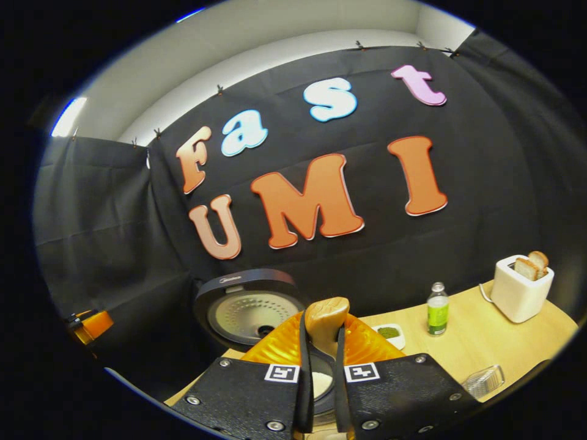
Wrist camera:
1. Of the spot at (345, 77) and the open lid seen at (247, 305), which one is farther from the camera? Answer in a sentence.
It would be the spot at (345, 77).
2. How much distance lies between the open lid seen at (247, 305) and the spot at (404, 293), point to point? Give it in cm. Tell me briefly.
59.9 cm
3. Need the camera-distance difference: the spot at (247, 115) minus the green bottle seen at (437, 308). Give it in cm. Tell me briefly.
Roughly 40.0 cm farther from the camera.
